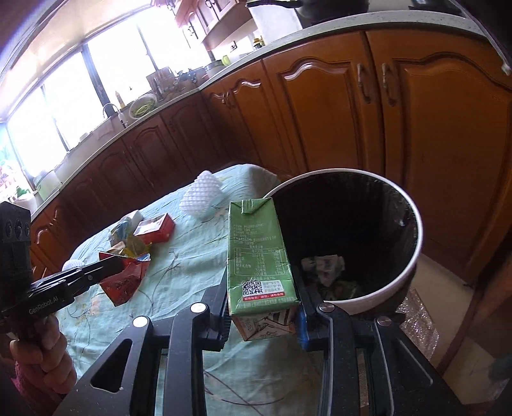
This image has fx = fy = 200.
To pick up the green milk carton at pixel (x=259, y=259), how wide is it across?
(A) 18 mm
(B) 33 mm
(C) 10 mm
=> B
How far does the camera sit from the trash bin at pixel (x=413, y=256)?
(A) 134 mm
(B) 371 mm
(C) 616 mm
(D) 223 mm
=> A
